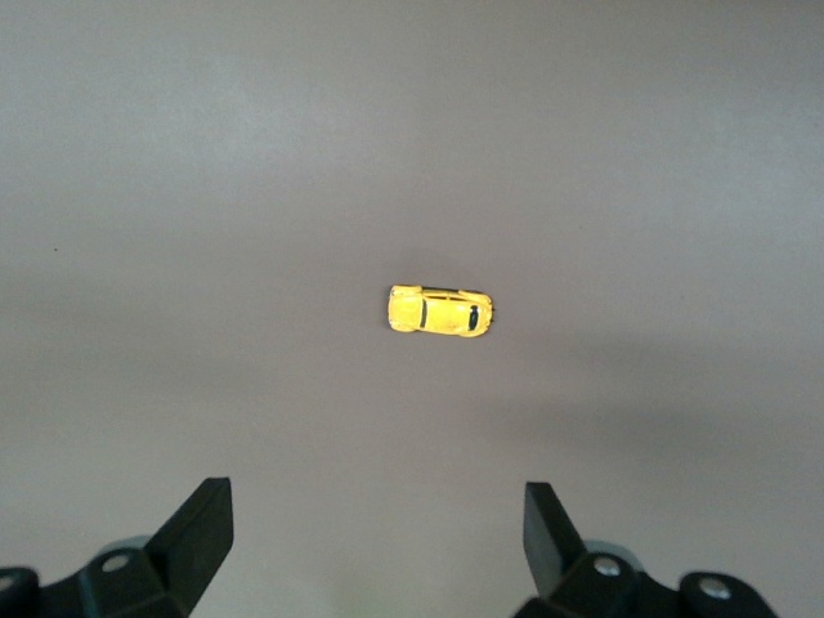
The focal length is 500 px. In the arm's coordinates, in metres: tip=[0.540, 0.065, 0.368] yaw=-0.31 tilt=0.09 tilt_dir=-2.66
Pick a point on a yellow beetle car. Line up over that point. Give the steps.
Yellow beetle car: pixel (430, 309)
Going straight down, the gripper lands at: (422, 310)
Gap right in the picture ≈ 0.008 m
Gap up in the picture ≈ 0.001 m
Picture right, in the arm's axes = (cos(yaw), sin(yaw)) = (cos(-0.31), sin(-0.31)) = (0.952, -0.305)
Picture up, in the arm's axes = (-sin(yaw), cos(yaw)) = (0.305, 0.952)
Move = gap right × picture right + gap up × picture up = 0.008 × (0.952, -0.305) + 0.001 × (0.305, 0.952) = (0.008, -0.001) m
Target = tip + move = (0.540, 0.065) + (0.008, -0.001) = (0.548, 0.064) m
Length of the move = √(0.008² + (-0.001)²) = 0.008 m
Lined up before the move (within 0.02 m)? 0.008 < 0.02, so yes
